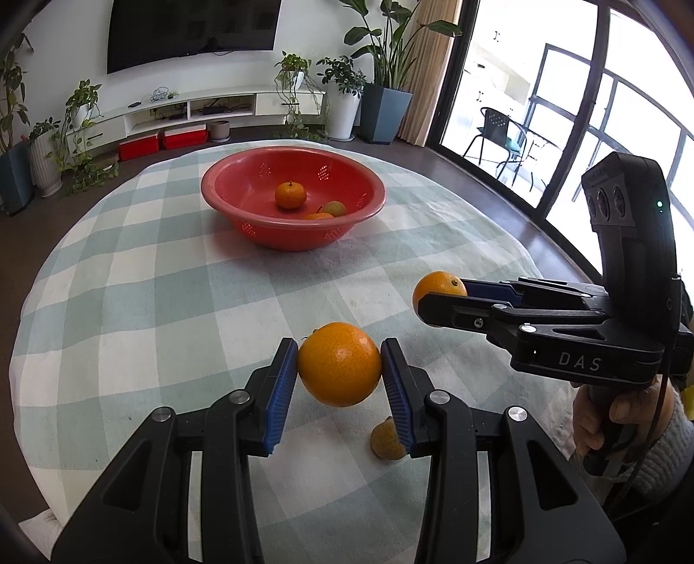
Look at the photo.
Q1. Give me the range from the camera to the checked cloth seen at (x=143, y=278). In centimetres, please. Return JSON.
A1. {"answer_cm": 20.0}

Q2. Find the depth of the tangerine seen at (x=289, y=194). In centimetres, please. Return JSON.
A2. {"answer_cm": 29.7}

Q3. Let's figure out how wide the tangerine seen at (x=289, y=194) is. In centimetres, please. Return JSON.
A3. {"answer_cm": 3.8}

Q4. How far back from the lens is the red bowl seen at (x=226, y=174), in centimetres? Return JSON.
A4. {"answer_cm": 27.1}

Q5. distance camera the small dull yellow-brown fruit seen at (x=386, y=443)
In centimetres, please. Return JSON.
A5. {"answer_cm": 13.1}

